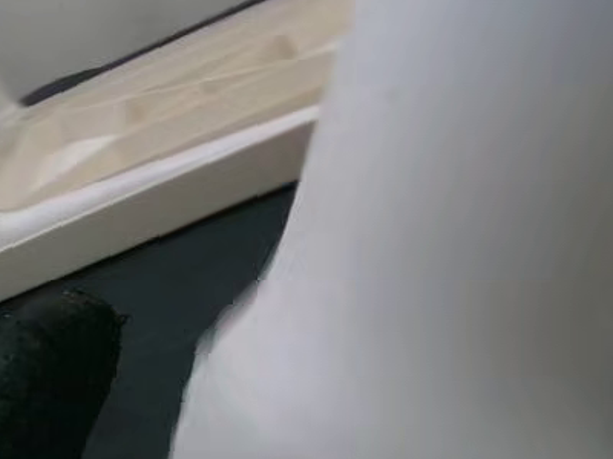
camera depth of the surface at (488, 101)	8.9 cm
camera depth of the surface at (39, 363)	7.4 cm
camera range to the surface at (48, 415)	7.3 cm
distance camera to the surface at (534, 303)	7.7 cm
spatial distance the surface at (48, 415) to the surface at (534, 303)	6.0 cm
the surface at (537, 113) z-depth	8.7 cm
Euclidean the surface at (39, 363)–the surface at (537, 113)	7.2 cm
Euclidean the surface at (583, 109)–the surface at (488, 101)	1.2 cm
